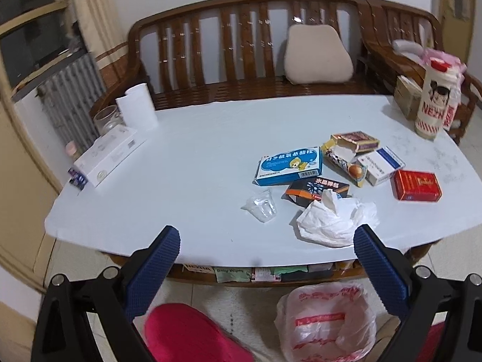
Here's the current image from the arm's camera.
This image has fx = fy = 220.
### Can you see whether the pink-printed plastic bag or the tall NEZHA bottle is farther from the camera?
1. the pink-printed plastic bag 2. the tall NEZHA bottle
1

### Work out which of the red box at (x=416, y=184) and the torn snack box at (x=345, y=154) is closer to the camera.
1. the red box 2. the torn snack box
1

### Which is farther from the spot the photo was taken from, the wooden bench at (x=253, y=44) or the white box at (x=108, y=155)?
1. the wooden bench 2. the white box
1

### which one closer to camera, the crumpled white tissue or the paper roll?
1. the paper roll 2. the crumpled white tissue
2

